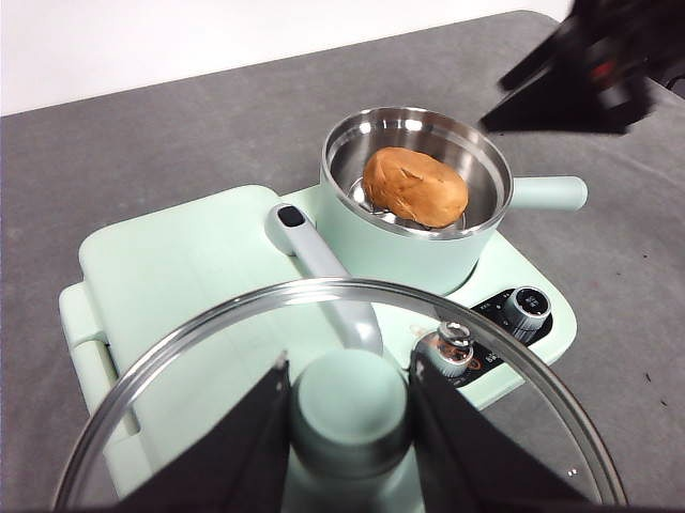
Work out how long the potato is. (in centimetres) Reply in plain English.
Approximately 9.0cm.
